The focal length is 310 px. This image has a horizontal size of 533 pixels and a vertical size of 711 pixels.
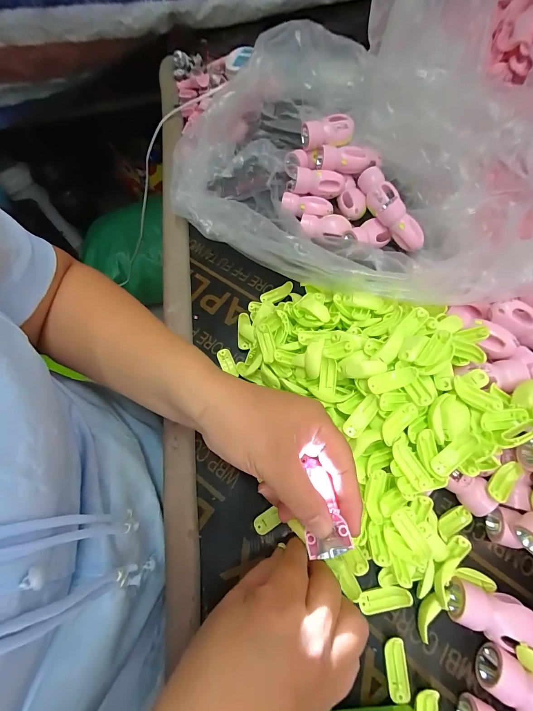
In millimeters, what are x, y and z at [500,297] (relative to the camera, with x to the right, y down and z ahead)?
(222, -55, 296)

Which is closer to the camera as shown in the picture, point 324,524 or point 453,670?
point 324,524

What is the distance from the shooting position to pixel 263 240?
33.3 centimetres

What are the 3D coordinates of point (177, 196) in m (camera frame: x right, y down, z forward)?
(-0.112, -0.201, 0.393)

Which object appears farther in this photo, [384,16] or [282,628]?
[384,16]

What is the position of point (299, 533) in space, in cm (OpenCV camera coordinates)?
(2.9, 15.5, 27.0)

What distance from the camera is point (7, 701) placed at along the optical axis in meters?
0.14

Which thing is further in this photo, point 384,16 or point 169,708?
point 384,16

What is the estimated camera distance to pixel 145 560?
27.2cm

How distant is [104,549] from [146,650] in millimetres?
137

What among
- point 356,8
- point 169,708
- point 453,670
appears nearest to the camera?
point 169,708

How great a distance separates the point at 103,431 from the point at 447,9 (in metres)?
0.55

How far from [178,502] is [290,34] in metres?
0.53

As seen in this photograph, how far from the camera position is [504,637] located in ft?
0.76

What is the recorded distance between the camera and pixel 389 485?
0.27 m

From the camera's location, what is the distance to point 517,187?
0.32 m

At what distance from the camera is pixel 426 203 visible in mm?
366

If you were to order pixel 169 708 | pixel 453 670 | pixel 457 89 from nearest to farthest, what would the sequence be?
1. pixel 169 708
2. pixel 453 670
3. pixel 457 89

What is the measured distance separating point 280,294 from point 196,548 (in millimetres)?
278

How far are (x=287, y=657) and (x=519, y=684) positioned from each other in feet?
0.61

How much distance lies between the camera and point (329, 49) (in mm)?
376

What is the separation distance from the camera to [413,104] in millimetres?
375

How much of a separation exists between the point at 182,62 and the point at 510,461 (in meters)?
0.76
